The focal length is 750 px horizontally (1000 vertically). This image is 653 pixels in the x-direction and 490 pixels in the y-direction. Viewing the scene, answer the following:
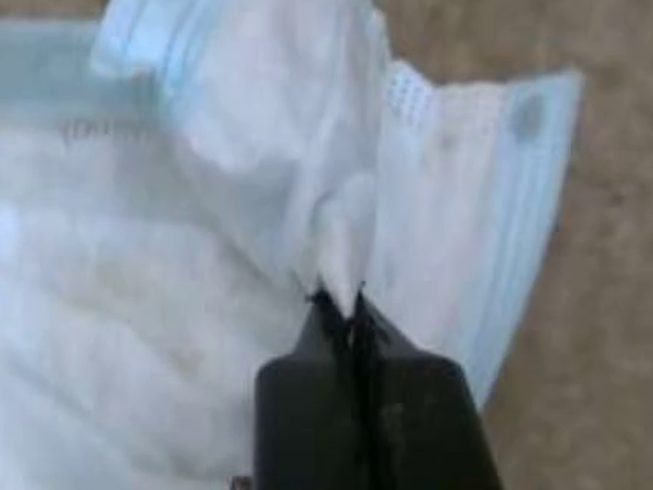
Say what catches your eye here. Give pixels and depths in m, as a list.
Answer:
- pale blue mask (157, 312): 0.138 m

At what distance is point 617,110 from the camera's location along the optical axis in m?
0.158

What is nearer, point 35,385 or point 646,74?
point 35,385

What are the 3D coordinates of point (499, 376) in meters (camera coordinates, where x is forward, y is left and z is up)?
(0.139, -0.032, -0.018)

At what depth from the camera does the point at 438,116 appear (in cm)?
15.1

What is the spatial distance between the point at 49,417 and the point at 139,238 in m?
0.031

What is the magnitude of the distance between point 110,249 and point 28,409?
0.091 ft

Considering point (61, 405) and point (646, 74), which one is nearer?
point (61, 405)

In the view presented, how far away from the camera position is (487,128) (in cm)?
14.9

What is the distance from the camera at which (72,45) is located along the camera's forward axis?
5.57 inches

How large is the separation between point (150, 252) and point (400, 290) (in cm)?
4.8

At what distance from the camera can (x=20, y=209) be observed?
143 millimetres

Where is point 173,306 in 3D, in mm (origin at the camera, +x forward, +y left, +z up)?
(139, 29, -9)

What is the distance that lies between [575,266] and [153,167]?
84mm

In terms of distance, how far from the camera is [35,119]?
14.6cm

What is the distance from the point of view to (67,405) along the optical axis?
0.130m

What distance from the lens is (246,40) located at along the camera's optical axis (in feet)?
0.470
